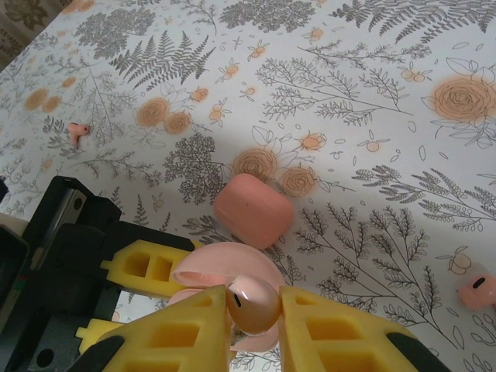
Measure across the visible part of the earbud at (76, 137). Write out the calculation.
True span ~ 2.3 cm
Opposite edges: (75, 145), (79, 125)
Span in the image = sqrt((79 - 75)**2 + (145 - 125)**2) = 20 px
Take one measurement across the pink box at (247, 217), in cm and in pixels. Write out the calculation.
True span ~ 4.3 cm
Opposite edges: (235, 234), (271, 188)
Span in the image = sqrt((271 - 235)**2 + (234 - 188)**2) = 58 px
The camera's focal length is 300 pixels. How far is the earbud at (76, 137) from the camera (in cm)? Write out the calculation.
Depth = focal length * true span / span in the image = 300 * 2.3 / 20 = 34.5 cm
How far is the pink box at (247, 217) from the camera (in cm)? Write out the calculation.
Depth = focal length * true span / span in the image = 300 * 4.3 / 58 = 22.2 cm
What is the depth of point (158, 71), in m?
0.364
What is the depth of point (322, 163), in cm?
24.4
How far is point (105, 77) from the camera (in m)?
0.394
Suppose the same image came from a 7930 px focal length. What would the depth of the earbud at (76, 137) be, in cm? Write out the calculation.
Depth = focal length * true span / span in the image = 7930 * 2.3 / 20 = 912.0 cm
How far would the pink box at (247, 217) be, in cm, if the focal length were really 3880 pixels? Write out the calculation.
Depth = focal length * true span / span in the image = 3880 * 4.3 / 58 = 287.7 cm
